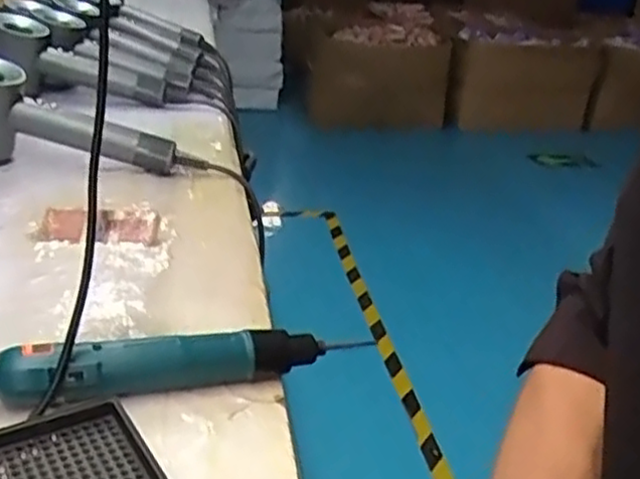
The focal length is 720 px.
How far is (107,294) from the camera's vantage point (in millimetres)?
546

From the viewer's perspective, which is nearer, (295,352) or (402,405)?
(295,352)

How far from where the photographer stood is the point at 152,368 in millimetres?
444

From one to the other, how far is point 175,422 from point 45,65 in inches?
31.41

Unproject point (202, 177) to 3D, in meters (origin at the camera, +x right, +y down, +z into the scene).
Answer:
(-0.133, -0.070, 0.814)

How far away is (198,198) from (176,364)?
1.130 ft

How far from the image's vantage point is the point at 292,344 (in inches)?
19.06

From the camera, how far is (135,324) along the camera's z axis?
52.0 cm

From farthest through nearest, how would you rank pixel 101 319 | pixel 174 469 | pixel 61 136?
1. pixel 61 136
2. pixel 101 319
3. pixel 174 469

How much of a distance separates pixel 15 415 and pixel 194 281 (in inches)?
8.44

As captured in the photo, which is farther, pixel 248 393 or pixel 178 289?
pixel 178 289

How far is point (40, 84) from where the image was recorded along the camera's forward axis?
3.516 feet

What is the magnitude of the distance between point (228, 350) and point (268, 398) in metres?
0.040

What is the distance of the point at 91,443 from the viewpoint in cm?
39.2

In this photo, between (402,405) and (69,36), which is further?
(402,405)

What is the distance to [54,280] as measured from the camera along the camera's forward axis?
0.565 m

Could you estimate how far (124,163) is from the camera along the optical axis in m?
0.786

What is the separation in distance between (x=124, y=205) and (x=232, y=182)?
0.158 meters

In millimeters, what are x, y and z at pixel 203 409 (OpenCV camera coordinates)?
(-73, 106, 446)

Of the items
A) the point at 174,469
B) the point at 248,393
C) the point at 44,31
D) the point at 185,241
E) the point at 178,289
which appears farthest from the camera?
the point at 44,31

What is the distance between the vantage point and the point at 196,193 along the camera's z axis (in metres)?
0.772

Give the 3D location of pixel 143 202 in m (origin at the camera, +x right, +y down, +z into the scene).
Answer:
(-0.179, -0.037, 0.721)

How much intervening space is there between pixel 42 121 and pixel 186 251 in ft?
0.830
